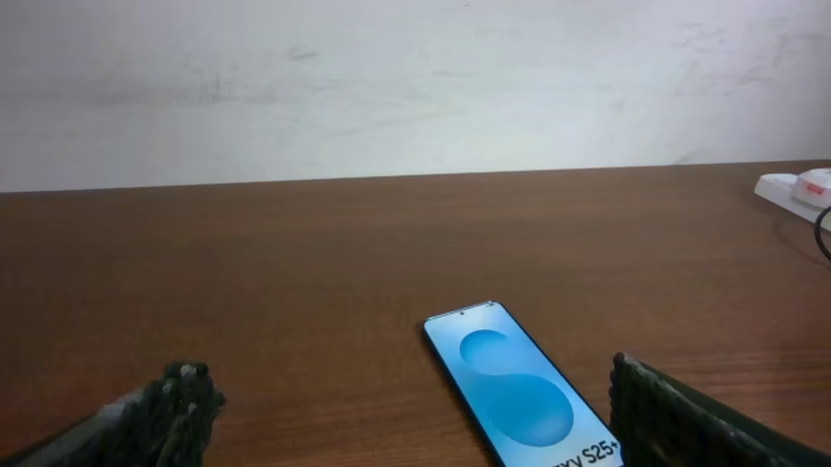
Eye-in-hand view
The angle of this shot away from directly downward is 60 degrees.
